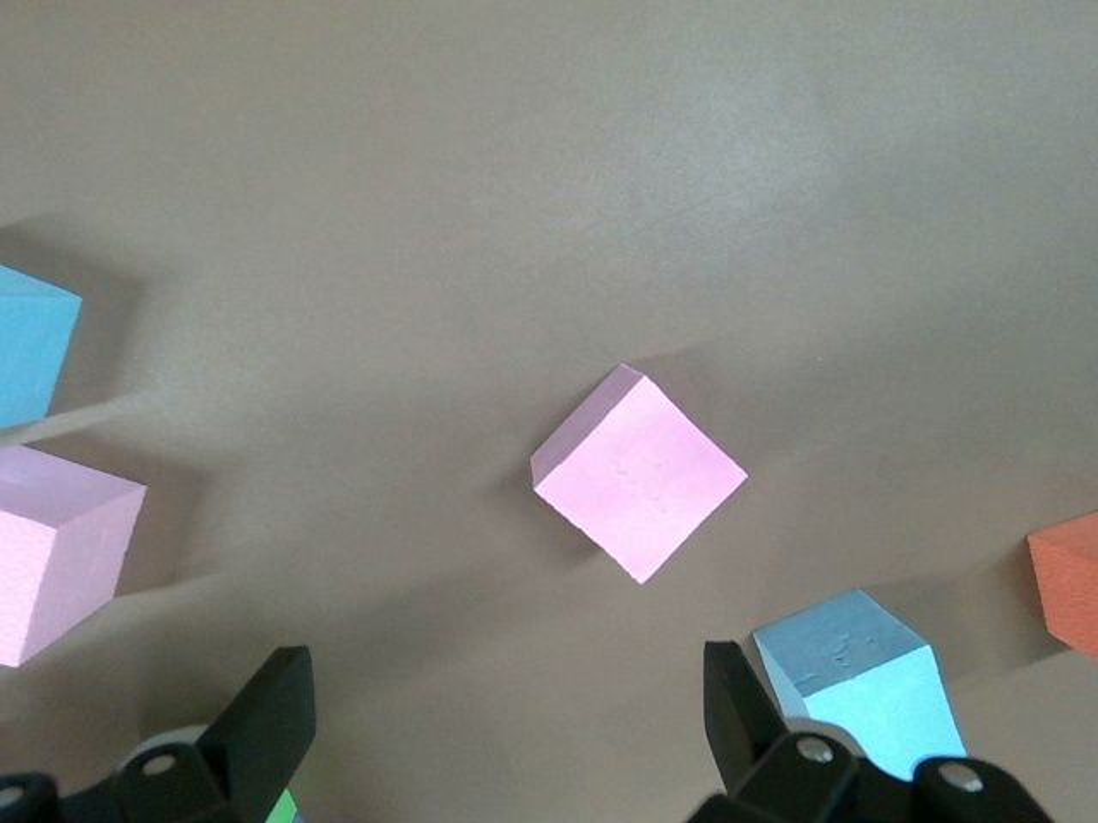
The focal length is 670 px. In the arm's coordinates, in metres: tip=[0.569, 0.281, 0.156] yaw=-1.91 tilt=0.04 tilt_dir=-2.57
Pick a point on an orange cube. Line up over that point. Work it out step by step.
Orange cube: pixel (1071, 585)
Going straight down, the gripper lands at: (515, 490)
Error right in the picture ≈ 0.272 m
Error up in the picture ≈ -0.052 m
Picture right, in the arm's axes = (cos(yaw), sin(yaw)) = (cos(-1.91), sin(-1.91)) = (-0.333, -0.943)
Picture up, in the arm's axes = (-sin(yaw), cos(yaw)) = (0.943, -0.333)
Move = error right × picture right + error up × picture up = 0.272 × (-0.333, -0.943) + (-0.052) × (0.943, -0.333) = (-0.140, -0.239) m
Goal = tip + move = (0.569, 0.281) + (-0.140, -0.239) = (0.429, 0.042) m
Length of the move = √((-0.140)² + (-0.239)²) = 0.277 m
Lined up already (within 0.02 m)? 0.277 ≥ 0.02, so no
